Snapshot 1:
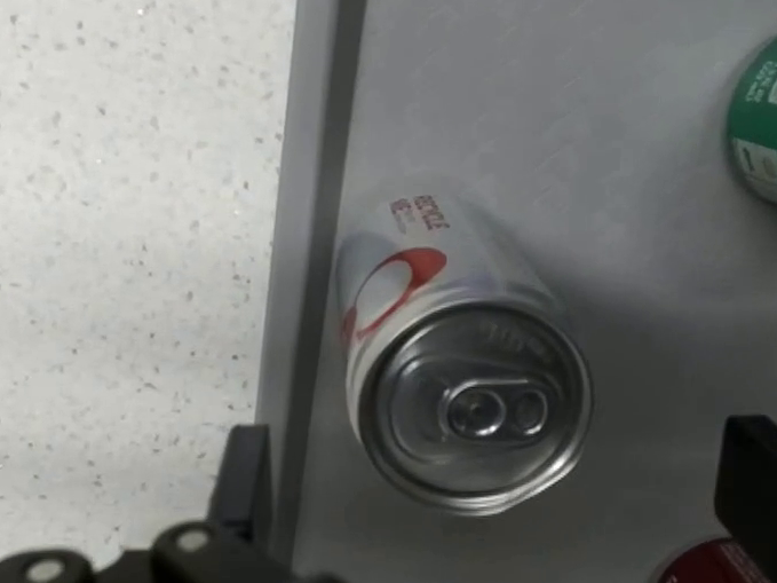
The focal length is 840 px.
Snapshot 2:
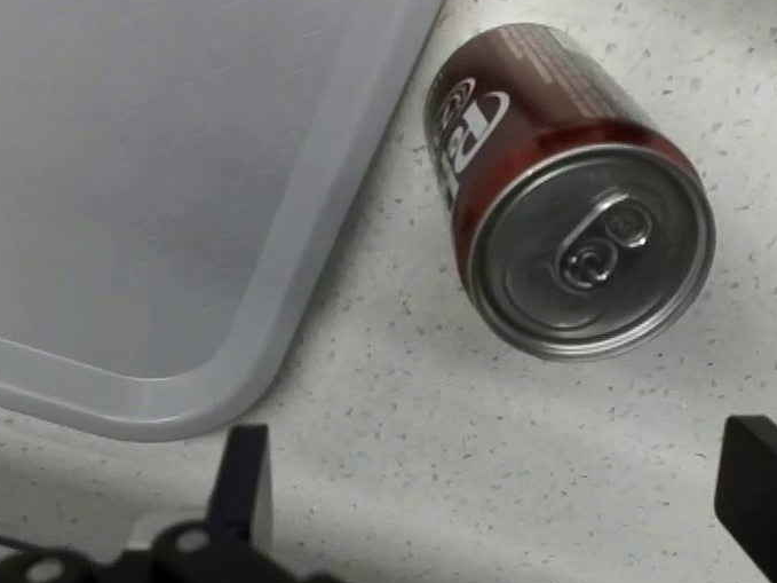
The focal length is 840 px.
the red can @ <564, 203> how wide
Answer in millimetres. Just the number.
51

